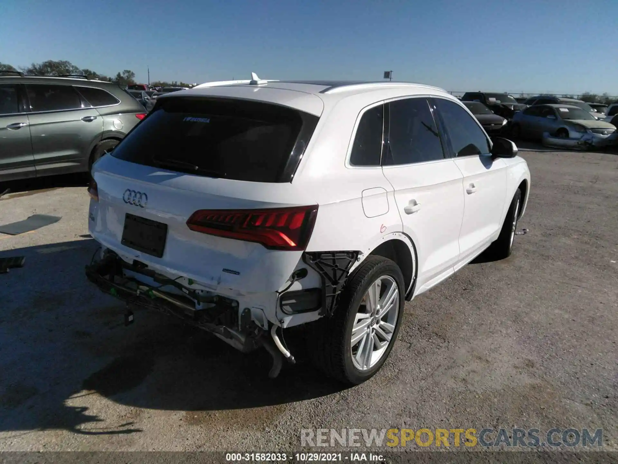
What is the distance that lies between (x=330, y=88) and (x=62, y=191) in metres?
6.42

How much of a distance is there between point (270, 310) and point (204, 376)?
3.25 ft

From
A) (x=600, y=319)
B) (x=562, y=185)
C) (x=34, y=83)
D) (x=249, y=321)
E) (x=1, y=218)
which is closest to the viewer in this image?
(x=249, y=321)

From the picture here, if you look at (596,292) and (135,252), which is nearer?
(135,252)

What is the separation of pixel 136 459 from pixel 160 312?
79 centimetres

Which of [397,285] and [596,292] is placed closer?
[397,285]

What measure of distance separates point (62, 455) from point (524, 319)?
3564 millimetres

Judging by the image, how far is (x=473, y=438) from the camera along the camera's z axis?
8.80ft

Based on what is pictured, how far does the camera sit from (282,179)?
2.50 meters

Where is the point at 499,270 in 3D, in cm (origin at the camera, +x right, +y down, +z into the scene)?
(209, 42, 517)

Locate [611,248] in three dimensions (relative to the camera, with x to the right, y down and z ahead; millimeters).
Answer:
(3861, 208, 6043)

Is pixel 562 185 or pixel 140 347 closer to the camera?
pixel 140 347

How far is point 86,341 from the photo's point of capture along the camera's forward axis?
3.48 metres

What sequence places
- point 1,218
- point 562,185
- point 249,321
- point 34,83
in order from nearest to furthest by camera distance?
point 249,321 < point 1,218 < point 34,83 < point 562,185

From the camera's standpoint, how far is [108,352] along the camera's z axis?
3.35 metres

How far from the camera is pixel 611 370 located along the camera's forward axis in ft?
11.0

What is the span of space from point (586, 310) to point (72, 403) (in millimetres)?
4211

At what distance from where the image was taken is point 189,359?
331cm

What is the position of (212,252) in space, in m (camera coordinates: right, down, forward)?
(-0.51, 0.11, 2.49)

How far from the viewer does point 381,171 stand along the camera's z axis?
3.06 m

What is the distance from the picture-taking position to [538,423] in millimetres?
2795

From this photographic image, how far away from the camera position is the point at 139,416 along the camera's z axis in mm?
2746

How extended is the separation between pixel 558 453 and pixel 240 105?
2.68 metres
